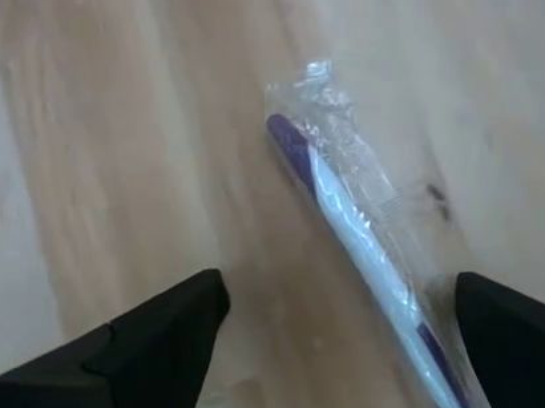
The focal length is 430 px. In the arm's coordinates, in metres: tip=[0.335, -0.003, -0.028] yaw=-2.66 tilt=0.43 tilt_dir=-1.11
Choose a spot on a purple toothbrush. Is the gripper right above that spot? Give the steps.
Purple toothbrush: at (370, 262)
Going straight down, the gripper lands at: (338, 289)
Error right in the image ≈ 0.006 m
Error up in the image ≈ 0.007 m
Image right, in the arm's axes = (cos(yaw), sin(yaw)) = (cos(-2.66), sin(-2.66)) = (-0.886, -0.463)
Image up, in the arm's axes = (-sin(yaw), cos(yaw)) = (0.463, -0.886)
Move = error right × image right + error up × image up = 0.006 × (-0.886, -0.463) + 0.007 × (0.463, -0.886) = (-0.002, -0.009) m
Target = tip + move = (0.335, -0.003) + (-0.002, -0.009) = (0.333, -0.012) m
Distance to move = √((-0.002)² + (-0.009)²) = 0.009 m
Lined up (within 0.02 m)? 0.009 < 0.02, so yes
